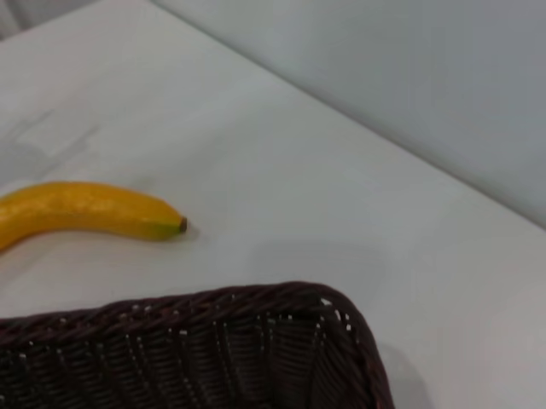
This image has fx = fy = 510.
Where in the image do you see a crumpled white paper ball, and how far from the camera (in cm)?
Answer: not in frame
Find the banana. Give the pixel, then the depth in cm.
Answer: [81, 211], 43.7 centimetres
